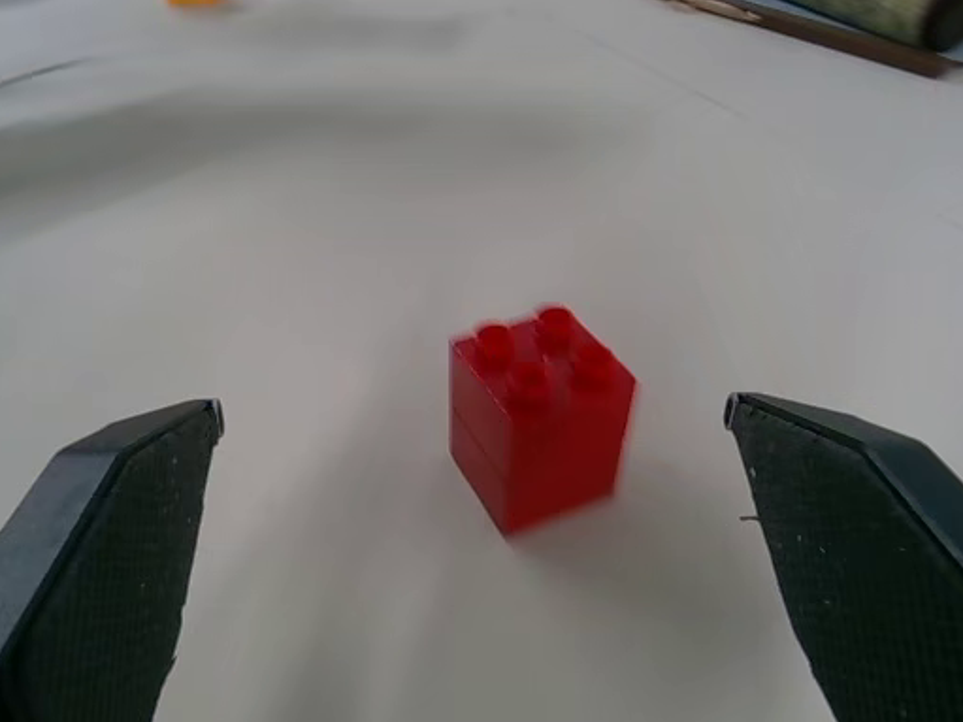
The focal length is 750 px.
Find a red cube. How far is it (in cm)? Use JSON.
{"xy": [539, 394], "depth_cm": 15.3}
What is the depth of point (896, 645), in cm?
6.7
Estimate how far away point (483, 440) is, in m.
0.169
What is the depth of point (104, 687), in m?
0.066
